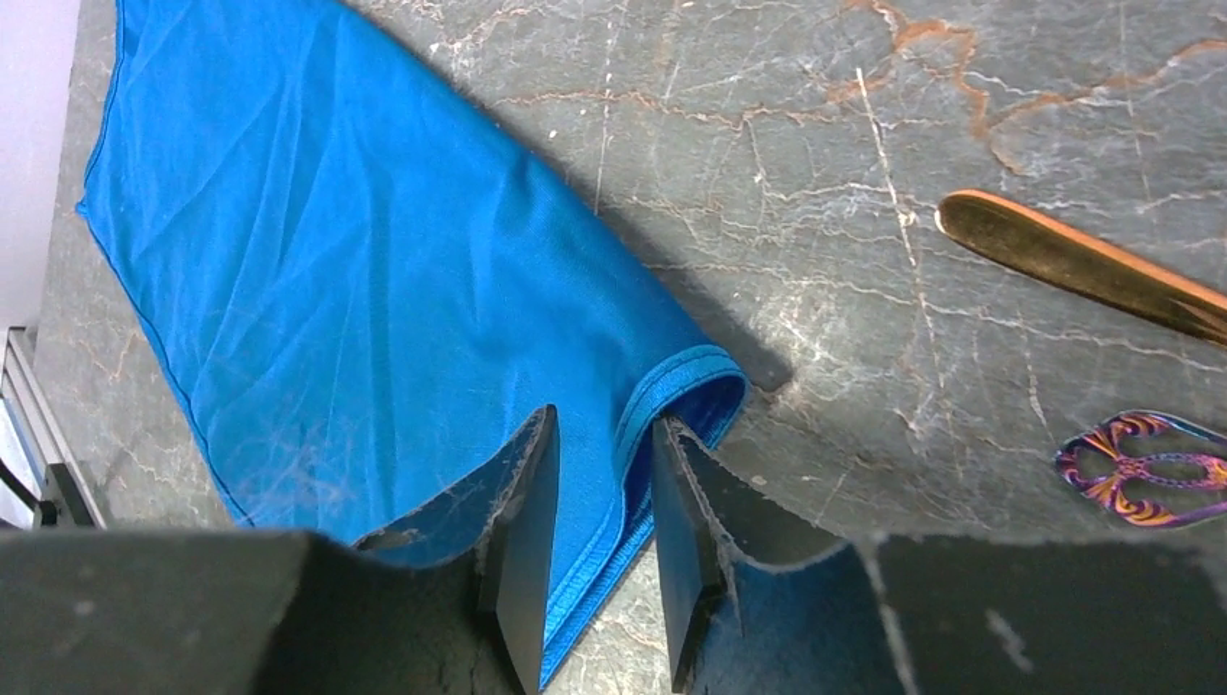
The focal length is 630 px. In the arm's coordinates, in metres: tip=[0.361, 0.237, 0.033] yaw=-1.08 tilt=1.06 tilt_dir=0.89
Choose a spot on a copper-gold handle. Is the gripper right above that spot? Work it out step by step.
Copper-gold handle: pixel (999, 228)
Going straight down, the gripper lands at: (621, 418)
Error right in the picture ≈ 0.081 m
Error up in the picture ≈ 0.039 m
Picture right, in the arm's axes = (cos(yaw), sin(yaw)) = (cos(-1.08), sin(-1.08)) = (0.471, -0.882)
Picture up, in the arm's axes = (-sin(yaw), cos(yaw)) = (0.882, 0.471)
Move = error right · picture right + error up · picture up = 0.081 · (0.471, -0.882) + 0.039 · (0.882, 0.471) = (0.073, -0.053) m
Target = tip + move = (0.361, 0.237) + (0.073, -0.053) = (0.434, 0.184) m
Length of the move = √(0.073² + (-0.053)²) = 0.090 m
Lined up (within 0.02 m)? 0.090 ≥ 0.02, so no
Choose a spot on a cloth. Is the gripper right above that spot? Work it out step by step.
Cloth: pixel (389, 293)
Going straight down, the gripper lands at: (621, 418)
Error right in the picture ≈ -0.117 m
Error up in the picture ≈ 0.042 m
Picture right, in the arm's axes = (cos(yaw), sin(yaw)) = (cos(-1.08), sin(-1.08)) = (0.471, -0.882)
Picture up, in the arm's axes = (-sin(yaw), cos(yaw)) = (0.882, 0.471)
Move = error right · picture right + error up · picture up = -0.117 · (0.471, -0.882) + 0.042 · (0.882, 0.471) = (-0.018, 0.123) m
Target = tip + move = (0.361, 0.237) + (-0.018, 0.123) = (0.343, 0.360) m
Length of the move = √((-0.018)² + 0.123²) = 0.124 m
Lined up (within 0.02 m)? 0.124 ≥ 0.02, so no
